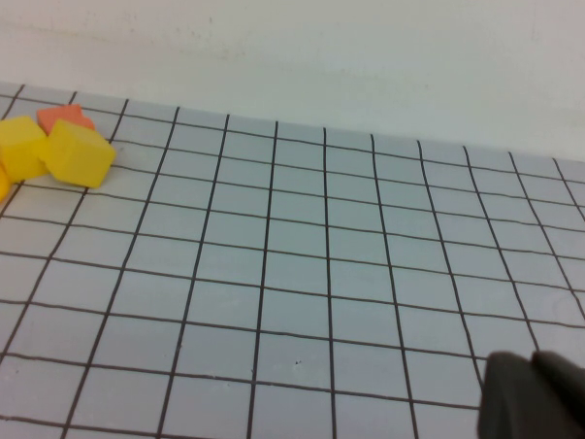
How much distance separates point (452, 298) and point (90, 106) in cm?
39.6

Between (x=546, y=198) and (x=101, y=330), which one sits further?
(x=546, y=198)

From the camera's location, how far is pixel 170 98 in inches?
24.55

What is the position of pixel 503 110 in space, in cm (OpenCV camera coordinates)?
(22.7, -11.7, 63.7)

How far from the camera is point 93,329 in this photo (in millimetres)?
396

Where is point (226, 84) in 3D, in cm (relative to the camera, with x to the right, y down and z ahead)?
(-6.9, -14.2, 61.3)

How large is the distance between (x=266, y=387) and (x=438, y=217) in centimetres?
26.1

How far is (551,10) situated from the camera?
56.4cm

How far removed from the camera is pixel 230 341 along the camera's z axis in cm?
40.7

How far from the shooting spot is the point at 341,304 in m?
0.452

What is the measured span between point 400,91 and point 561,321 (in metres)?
0.279

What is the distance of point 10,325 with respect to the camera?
15.22 inches

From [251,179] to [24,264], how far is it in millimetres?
213

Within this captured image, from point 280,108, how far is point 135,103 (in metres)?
0.153

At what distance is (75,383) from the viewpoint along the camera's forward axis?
1.194 feet

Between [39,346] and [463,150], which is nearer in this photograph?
[39,346]

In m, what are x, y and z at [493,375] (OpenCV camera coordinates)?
(0.037, 0.029, 0.107)

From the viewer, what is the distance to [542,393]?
0.310 ft

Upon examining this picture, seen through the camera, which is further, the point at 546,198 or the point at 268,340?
the point at 546,198

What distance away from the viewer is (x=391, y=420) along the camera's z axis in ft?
1.259

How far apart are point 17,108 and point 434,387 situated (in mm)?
462
